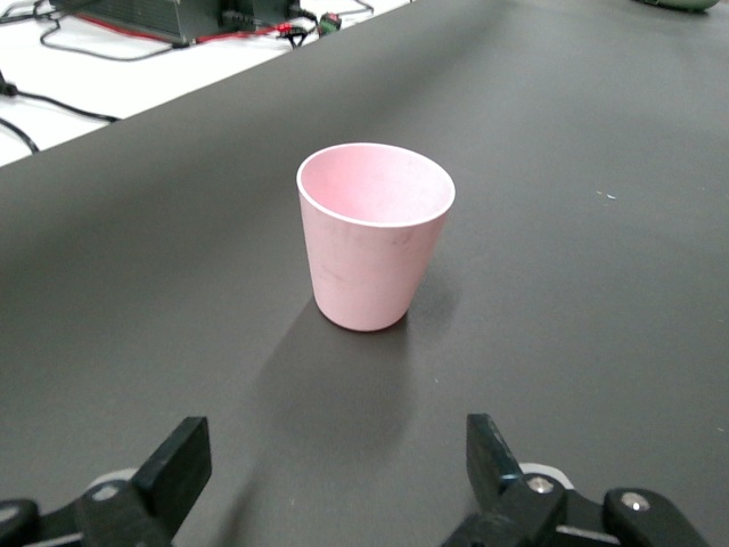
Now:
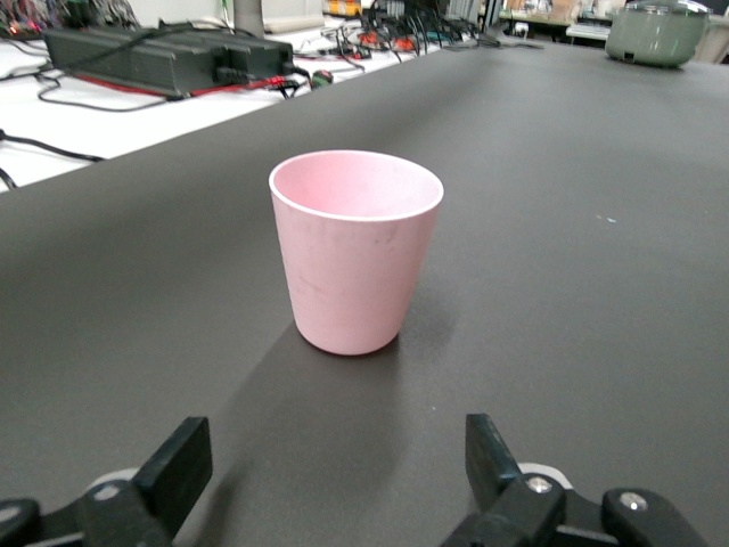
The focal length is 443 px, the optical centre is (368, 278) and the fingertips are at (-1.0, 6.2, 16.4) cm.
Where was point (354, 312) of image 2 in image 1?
[370, 298]
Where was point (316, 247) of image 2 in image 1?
[339, 245]
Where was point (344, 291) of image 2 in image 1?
[362, 281]
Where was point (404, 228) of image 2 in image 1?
[419, 231]
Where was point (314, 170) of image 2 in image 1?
[337, 164]
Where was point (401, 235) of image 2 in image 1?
[416, 236]
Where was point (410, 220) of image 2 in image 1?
[425, 224]
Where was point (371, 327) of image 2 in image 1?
[384, 309]
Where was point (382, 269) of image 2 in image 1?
[397, 264]
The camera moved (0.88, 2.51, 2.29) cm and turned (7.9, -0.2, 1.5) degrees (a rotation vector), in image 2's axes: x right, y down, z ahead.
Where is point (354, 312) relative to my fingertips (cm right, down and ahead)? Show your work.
Same point in image 1: (370, 298)
Lens distortion: small
Corrected for the turn = (370, 298) rotated by (-7.9, 0.2, -1.5) degrees = (373, 360)
Disparity in y = 360 - 312 = 48 px
Pixels from centre = 360 - 278 = 82 px
Depth = (focal length * move down - pixels from centre * move ahead) / disparity = (443 * 2.51 - 82 * 2.29) / 48 = (1111.93 - 187.78) / 48 = 924.15 / 48 = 19.3 cm
Right of the camera = (x - centre x) * depth / focal length = (354 - 368) * 19.3 / 443 = -0.6 cm
Down from the camera = (y - centre y) * depth / focal length = (312 - 278) * 19.3 / 443 = 1.5 cm
Offset = (right, down, depth) - fingertips = (-0.6, 1.5, 19.3) - (-1.0, 6.2, 16.4) = (0.4, -4.7, 2.9) cm
Is that point where the fingertips would close? no
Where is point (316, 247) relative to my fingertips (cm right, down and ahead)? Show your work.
Same point in image 1: (339, 245)
Lens distortion: small
Corrected for the turn = (339, 245) rotated by (-7.9, 0.2, -1.5) degrees = (341, 307)
Disparity in y = 307 - 247 = 60 px
Pixels from centre = 307 - 278 = 29 px
Depth = (focal length * move down - pixels from centre * move ahead) / disparity = (443 * 2.51 - 29 * 2.29) / 60 = (1111.93 - 66.41) / 60 = 1045.52 / 60 = 17.4 cm
Right of the camera = (x - centre x) * depth / focal length = (316 - 368) * 17.4 / 443 = -2.0 cm
Down from the camera = (y - centre y) * depth / focal length = (247 - 278) * 17.4 / 443 = -1.2 cm
Offset = (right, down, depth) - fingertips = (-2.0, -1.2, 17.4) - (-1.0, 6.2, 16.4) = (-1.0, -7.4, 1.0) cm
Is that point where the fingertips would close? no
